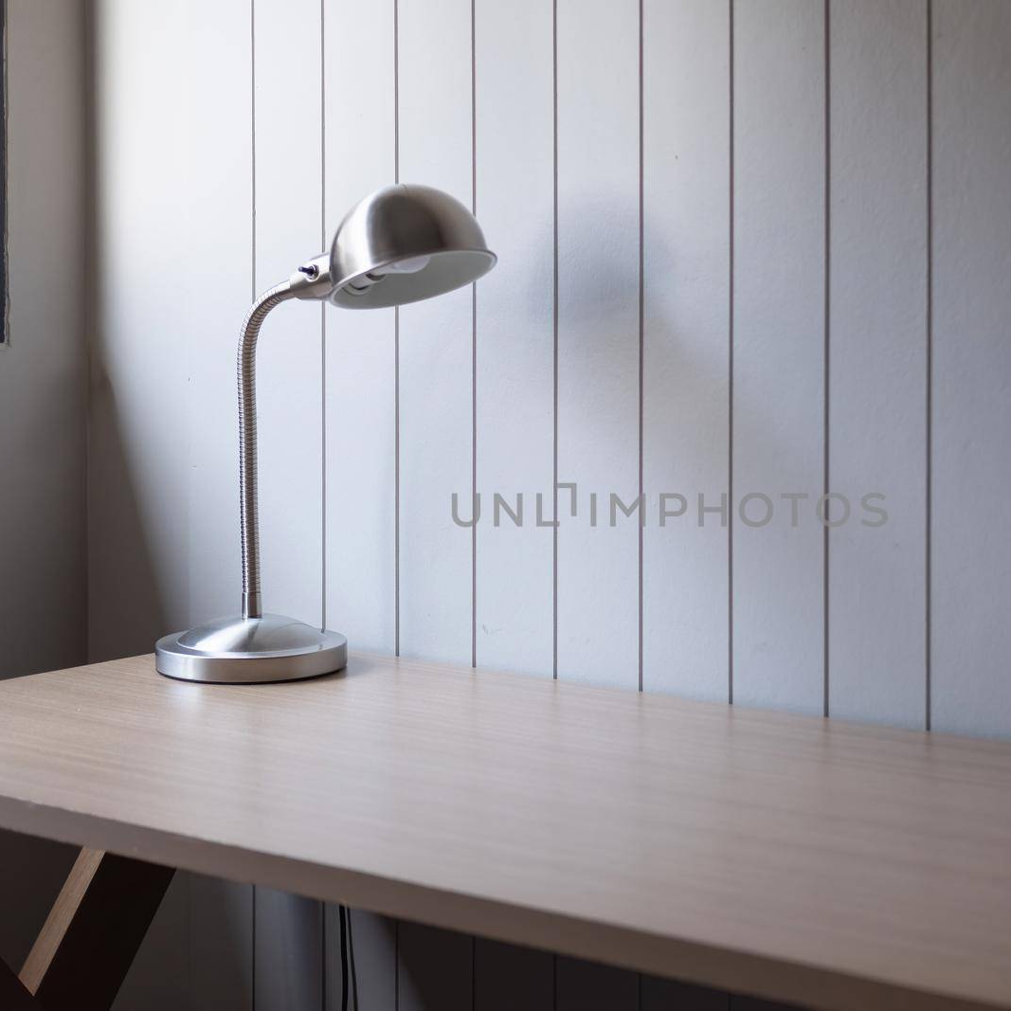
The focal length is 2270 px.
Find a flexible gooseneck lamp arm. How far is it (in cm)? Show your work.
Position in the image: (246, 405)
Edge pixels: (241, 611), (298, 268)
Size in the image = sqrt((298 - 241)^2 + (611 - 268)^2) = 348 px
True size ≈ 27.9 cm
Depth = focal length * true size / size in the image = 2270 * 27.9 / 348 = 182.0 cm
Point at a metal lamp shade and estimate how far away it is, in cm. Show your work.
Position in the image: (405, 249)
Edge pixels: (330, 267), (480, 230)
Size in the image = sqrt((480 - 330)^2 + (267 - 230)^2) = 154 px
True size ≈ 11.4 cm
Depth = focal length * true size / size in the image = 2270 * 11.4 / 154 = 168.0 cm
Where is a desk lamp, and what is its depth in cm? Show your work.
Position in the image: (347, 278)
Edge pixels: (219, 682), (415, 187)
Size in the image = sqrt((415 - 219)^2 + (682 - 187)^2) = 532 px
True size ≈ 41.5 cm
Depth = focal length * true size / size in the image = 2270 * 41.5 / 532 = 177.1 cm
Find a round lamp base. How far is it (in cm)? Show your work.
Position in the image: (249, 651)
Edge pixels: (155, 654), (345, 647)
Size in the image = sqrt((345 - 155)^2 + (654 - 647)^2) = 190 px
True size ≈ 15.0 cm
Depth = focal length * true size / size in the image = 2270 * 15.0 / 190 = 179.2 cm
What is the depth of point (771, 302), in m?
1.718
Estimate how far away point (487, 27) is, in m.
1.844
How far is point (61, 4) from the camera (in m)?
2.081
